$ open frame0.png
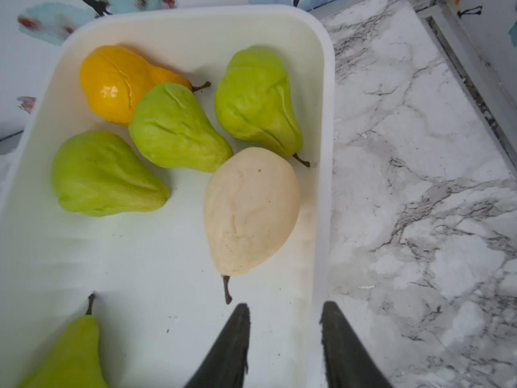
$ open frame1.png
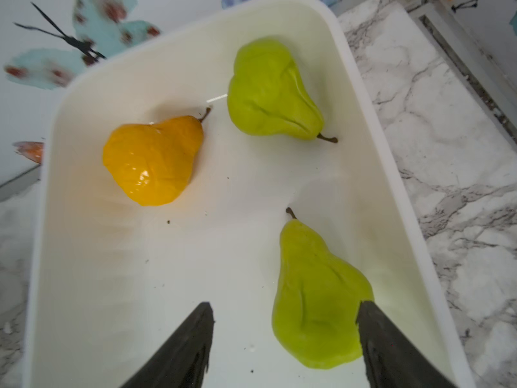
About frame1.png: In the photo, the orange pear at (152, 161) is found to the left of the gripper.
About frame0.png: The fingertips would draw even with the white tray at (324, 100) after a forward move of 95 mm.
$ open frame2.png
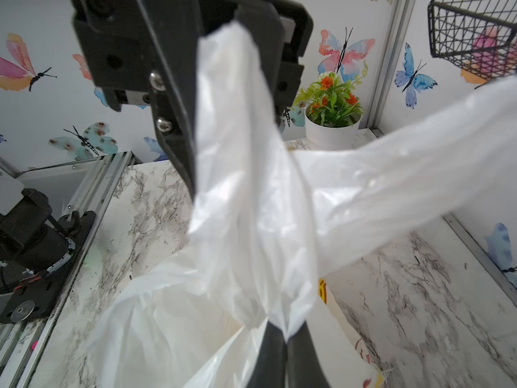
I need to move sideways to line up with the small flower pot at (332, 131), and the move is 105 mm right.
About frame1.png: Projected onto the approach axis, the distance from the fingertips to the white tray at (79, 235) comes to 81 mm.
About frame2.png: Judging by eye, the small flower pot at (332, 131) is 450 mm from the camera.
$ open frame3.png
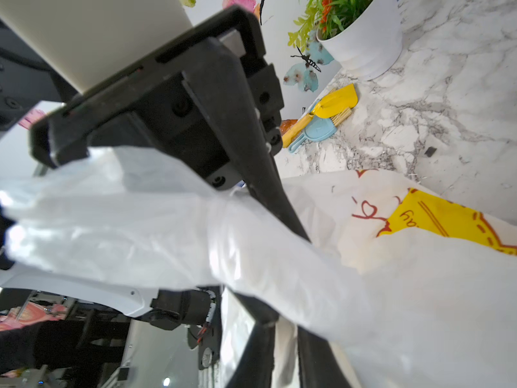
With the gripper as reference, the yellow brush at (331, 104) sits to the right.
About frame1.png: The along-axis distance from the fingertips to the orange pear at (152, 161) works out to 100 mm.
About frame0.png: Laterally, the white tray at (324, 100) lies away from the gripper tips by 29 mm right.
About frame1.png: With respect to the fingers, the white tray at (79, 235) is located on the left.
